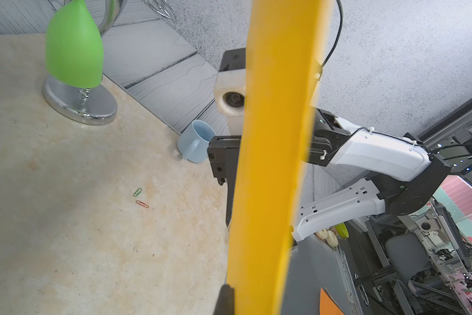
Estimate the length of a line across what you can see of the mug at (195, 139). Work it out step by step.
Physical span ≈ 12.2 cm
Edges: (188, 159), (202, 121)
Span in pixels = √((202 − 188)² + (159 − 121)²) = 40 px
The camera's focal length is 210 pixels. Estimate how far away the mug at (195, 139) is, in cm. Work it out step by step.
Distance from the camera = focal length × physical span / span in pixels = 210 × 12.2 / 40 = 64.0 cm
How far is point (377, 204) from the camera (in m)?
0.405
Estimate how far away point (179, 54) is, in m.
0.635
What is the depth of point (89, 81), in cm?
36.7
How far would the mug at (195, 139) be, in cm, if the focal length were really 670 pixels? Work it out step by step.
Distance from the camera = focal length × physical span / span in pixels = 670 × 12.2 / 40 = 204.3 cm
